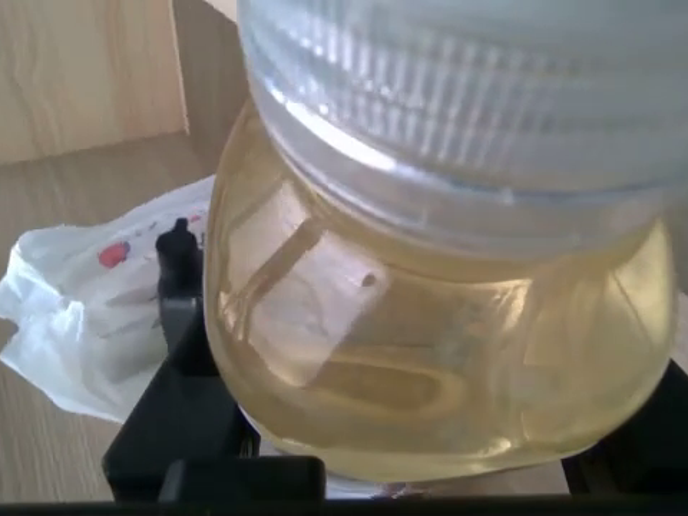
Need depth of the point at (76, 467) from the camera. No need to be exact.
About 36 cm
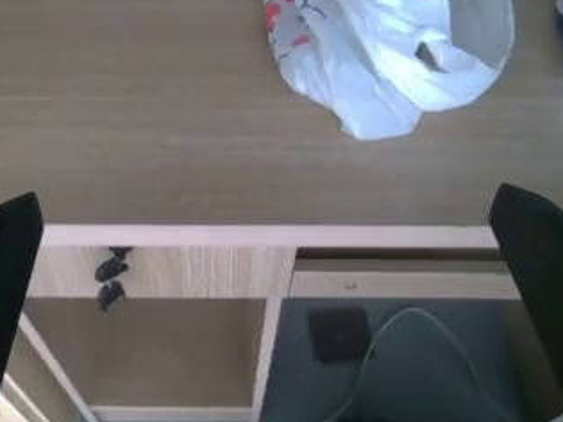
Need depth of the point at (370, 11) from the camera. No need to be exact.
About 40 cm
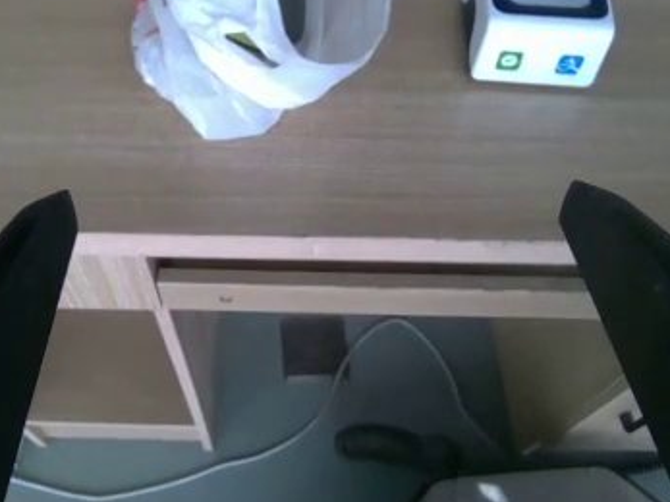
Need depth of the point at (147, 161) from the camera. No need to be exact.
About 44 cm
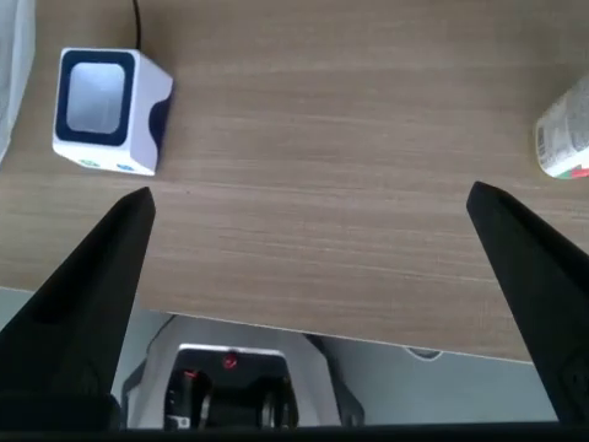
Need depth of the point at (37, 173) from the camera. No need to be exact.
About 46 cm
